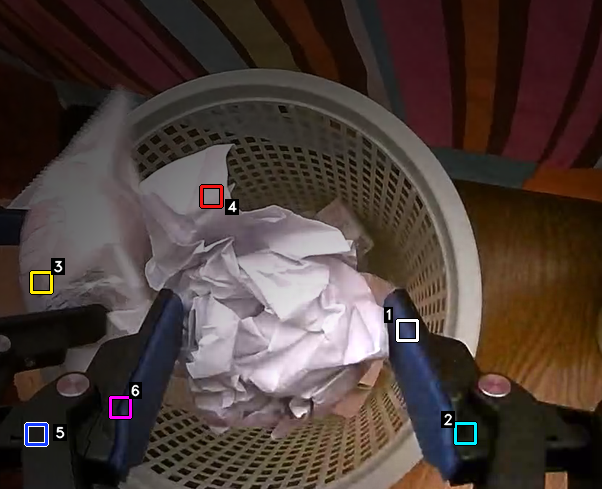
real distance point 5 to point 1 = 0.08 metres
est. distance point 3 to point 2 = 0.14 metres
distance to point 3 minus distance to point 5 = 0.08 metres
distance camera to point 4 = 0.14 metres
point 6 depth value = 0.07 metres
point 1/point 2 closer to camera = point 2
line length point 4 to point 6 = 0.08 metres
